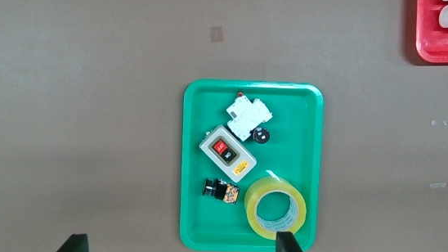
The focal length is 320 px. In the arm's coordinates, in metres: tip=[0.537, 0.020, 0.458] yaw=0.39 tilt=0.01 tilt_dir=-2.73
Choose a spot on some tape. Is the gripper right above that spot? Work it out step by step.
Tape: at (254, 207)
Spot straight below the gripper: (202, 130)
Error right in the picture ≈ 0.094 m
Error up in the picture ≈ -0.140 m
Picture right, in the arm's axes = (cos(yaw), sin(yaw)) = (cos(0.39), sin(0.39)) = (0.925, 0.380)
Picture up, in the arm's axes = (-sin(yaw), cos(yaw)) = (-0.380, 0.925)
Move = error right × picture right + error up × picture up = 0.094 × (0.925, 0.380) + (-0.140) × (-0.380, 0.925) = (0.140, -0.094) m
Target = tip + move = (0.537, 0.020) + (0.140, -0.094) = (0.677, -0.074) m
Distance to move = √(0.140² + (-0.094)²) = 0.169 m
Lined up (within 0.02 m)? 0.169 ≥ 0.02, so no
